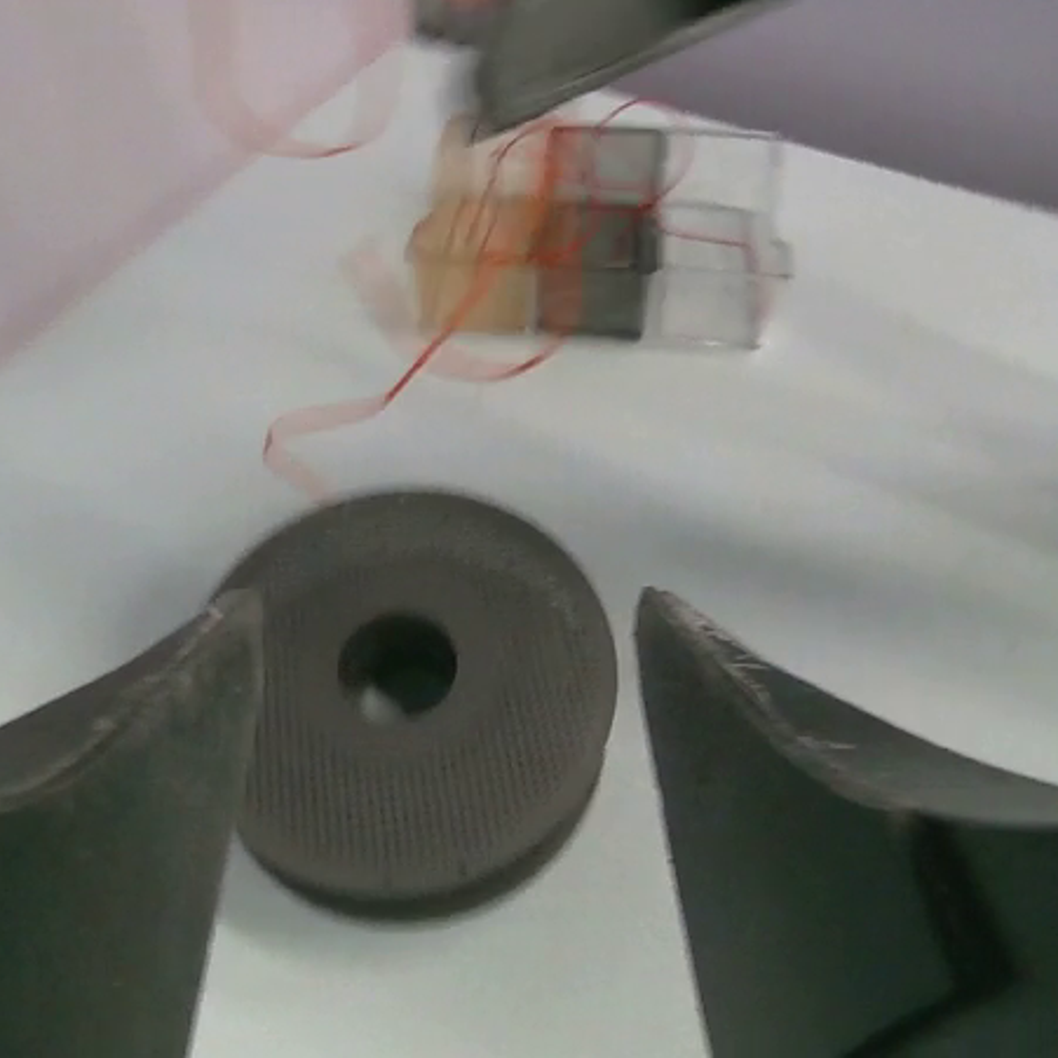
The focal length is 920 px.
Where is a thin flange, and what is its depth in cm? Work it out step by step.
Location: (428, 606)
Edges: (411, 494), (439, 913)
Span in the image = √((439 − 411)² + (913 − 494)²) = 420 px
Physical span ≈ 20.1 cm
Distance from the camera = focal length × physical span / span in the image = 920 × 20.1 / 420 = 44.0 cm
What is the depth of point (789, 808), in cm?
8.2
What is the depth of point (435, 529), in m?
0.466
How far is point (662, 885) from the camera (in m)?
0.419
